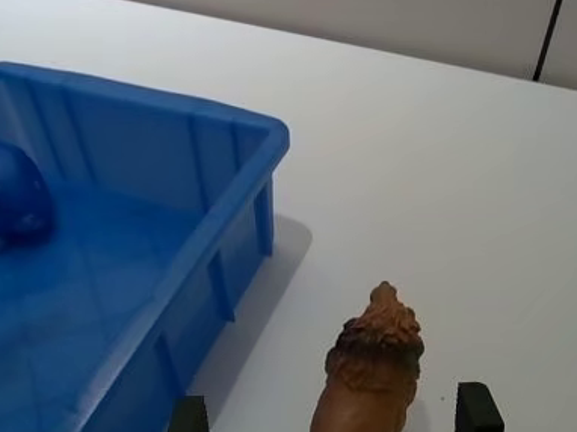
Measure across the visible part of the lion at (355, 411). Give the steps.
True span ~ 3.1 cm
Edges: (320, 399), (402, 427)
Span in pixels = sqrt((402 - 320)**2 + (427 - 399)**2) = 87 px
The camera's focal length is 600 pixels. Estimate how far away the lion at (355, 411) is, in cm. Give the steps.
Depth = focal length * true span / span in pixels = 600 * 3.1 / 87 = 21.4 cm
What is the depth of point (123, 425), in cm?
21.3
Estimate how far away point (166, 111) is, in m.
0.292
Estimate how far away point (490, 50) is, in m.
0.456
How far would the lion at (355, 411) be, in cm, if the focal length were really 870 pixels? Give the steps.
Depth = focal length * true span / span in pixels = 870 * 3.1 / 87 = 31.0 cm
